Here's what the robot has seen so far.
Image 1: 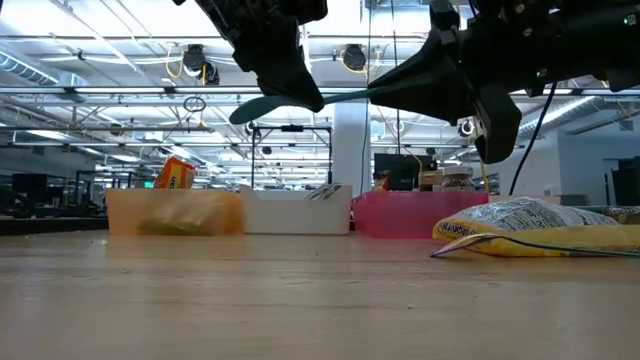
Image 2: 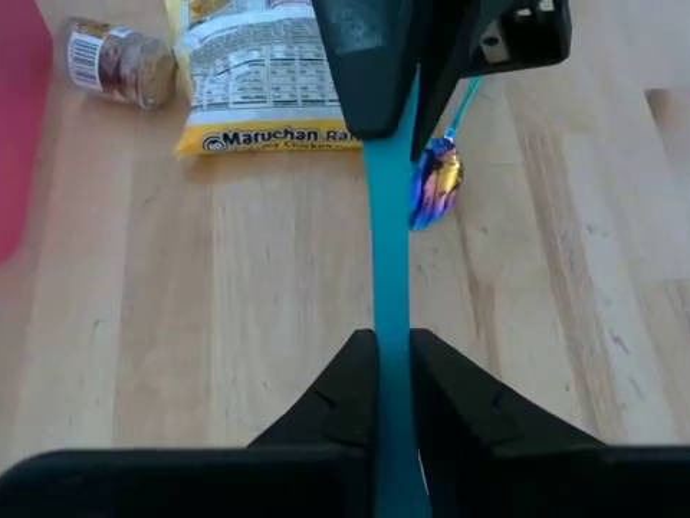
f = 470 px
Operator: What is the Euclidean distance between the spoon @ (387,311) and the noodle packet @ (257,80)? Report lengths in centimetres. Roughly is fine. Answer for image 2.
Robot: 19
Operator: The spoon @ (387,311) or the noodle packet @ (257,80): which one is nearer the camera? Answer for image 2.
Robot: spoon
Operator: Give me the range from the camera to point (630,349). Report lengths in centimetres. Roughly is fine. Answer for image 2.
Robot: 25
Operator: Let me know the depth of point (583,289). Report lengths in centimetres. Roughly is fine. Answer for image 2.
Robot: 26
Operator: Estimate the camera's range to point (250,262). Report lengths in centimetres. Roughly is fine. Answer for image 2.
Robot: 26
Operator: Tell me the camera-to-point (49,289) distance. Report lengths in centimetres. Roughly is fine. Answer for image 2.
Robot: 25
